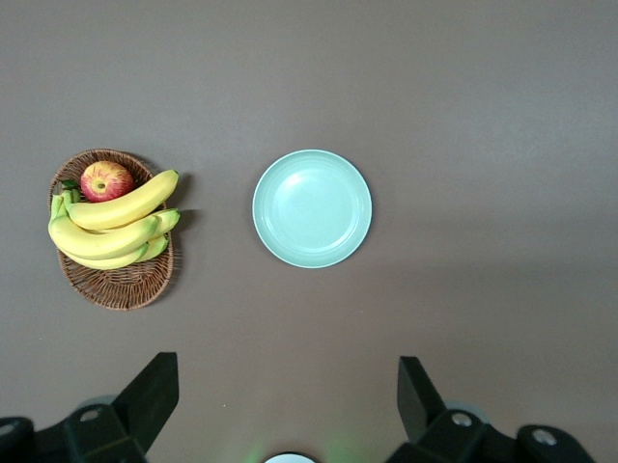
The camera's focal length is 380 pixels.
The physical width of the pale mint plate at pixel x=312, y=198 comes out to 0.20 m.
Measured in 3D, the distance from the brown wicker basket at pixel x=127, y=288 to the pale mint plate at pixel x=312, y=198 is 0.37 m.
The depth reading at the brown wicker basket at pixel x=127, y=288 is 0.68 m.
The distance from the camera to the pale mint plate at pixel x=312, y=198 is 0.64 m.
